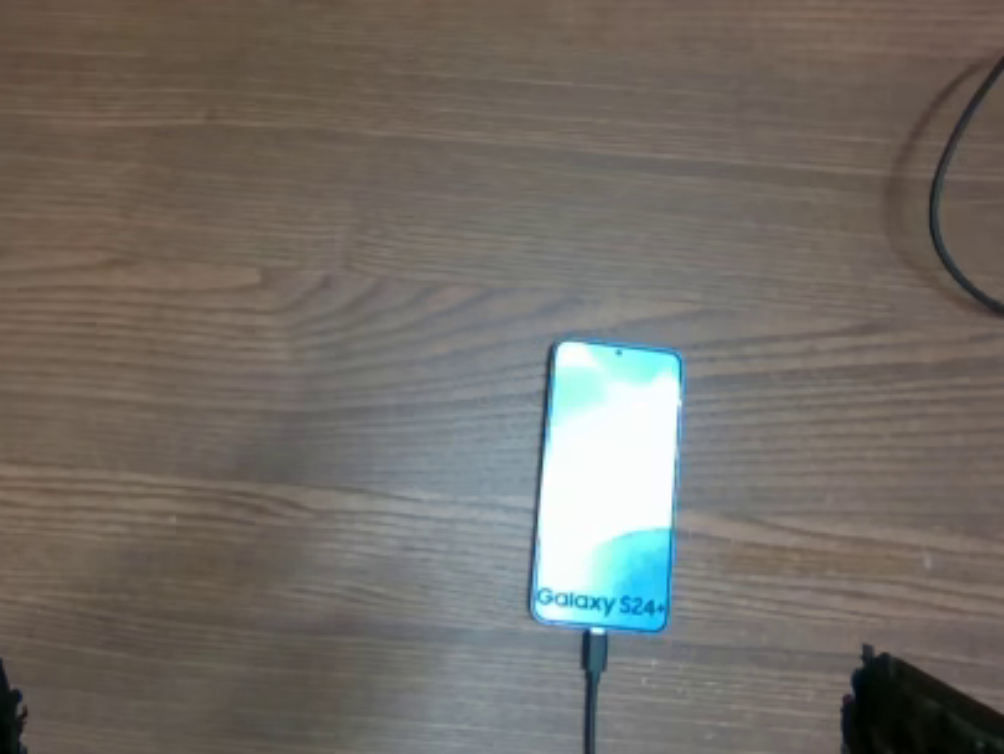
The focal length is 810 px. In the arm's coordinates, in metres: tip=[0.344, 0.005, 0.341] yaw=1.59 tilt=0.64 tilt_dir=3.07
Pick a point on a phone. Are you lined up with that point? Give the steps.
Phone: pixel (616, 388)
Where the gripper would land if lowered straight down: (367, 594)
Error right in the picture: about 0.137 m
Error up in the picture: about 0.115 m
Picture right, in the arm's axes = (cos(yaw), sin(yaw)) = (cos(1.59), sin(1.59)) = (-0.019, 1.000)
Picture up, in the arm's axes = (-sin(yaw), cos(yaw)) = (-1.000, -0.019)
Move = error right * picture right + error up * picture up = 0.137 * (-0.019, 1.000) + 0.115 * (-1.000, -0.019) = (-0.118, 0.135) m
Goal = tip + move = (0.344, 0.005) + (-0.118, 0.135) = (0.226, 0.140) m
Length of the move = sqrt((-0.118)^2 + 0.135^2) = 0.179 m
Lined up (within 0.02 m)? 0.179 >= 0.02, so no
